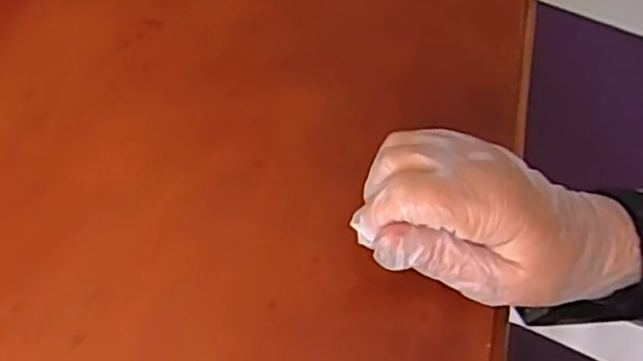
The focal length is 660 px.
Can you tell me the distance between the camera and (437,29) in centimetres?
47.0

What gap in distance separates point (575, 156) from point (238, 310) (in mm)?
804

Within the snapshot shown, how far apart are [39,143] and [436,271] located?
0.23 m

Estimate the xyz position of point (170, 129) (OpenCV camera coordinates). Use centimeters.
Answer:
(-9.4, -3.2, 39.7)

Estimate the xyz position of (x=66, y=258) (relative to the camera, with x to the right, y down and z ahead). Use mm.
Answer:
(-138, 42, 342)

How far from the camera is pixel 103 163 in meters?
0.37

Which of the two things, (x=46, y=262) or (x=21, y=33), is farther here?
(x=21, y=33)

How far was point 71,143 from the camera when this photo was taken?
376 millimetres

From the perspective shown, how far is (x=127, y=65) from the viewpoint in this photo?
41.4 cm

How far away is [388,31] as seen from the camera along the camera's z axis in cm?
46.7

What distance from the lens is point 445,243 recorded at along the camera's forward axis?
0.33 metres

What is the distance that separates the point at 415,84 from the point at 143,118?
0.579ft

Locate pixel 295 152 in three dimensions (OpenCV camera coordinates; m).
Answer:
(-0.018, -0.017, 0.401)

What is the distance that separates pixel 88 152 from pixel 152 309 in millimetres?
104

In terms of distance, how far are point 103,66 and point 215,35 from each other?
79mm

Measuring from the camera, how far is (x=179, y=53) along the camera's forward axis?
16.71 inches

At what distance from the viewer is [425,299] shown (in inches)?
14.34

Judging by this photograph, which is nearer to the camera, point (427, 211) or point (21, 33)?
point (427, 211)

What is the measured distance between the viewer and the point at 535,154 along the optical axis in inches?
40.74

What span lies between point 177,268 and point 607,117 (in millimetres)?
807
